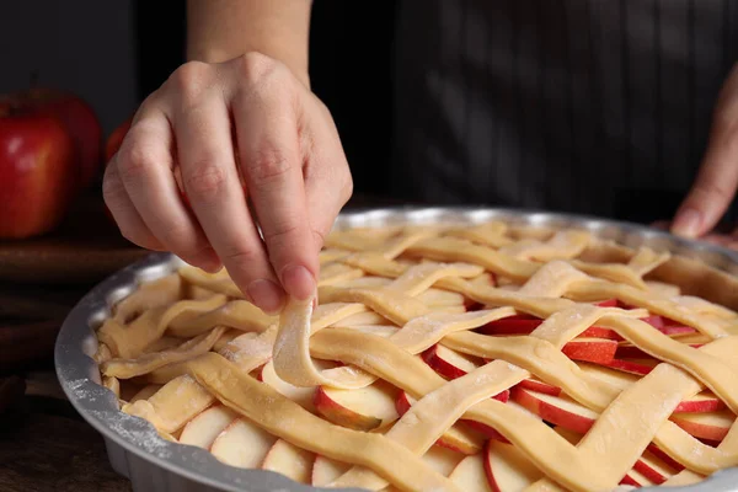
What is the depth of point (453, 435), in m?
0.426
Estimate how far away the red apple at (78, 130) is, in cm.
79.0
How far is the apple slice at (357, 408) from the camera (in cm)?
44.0
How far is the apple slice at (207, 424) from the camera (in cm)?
44.0
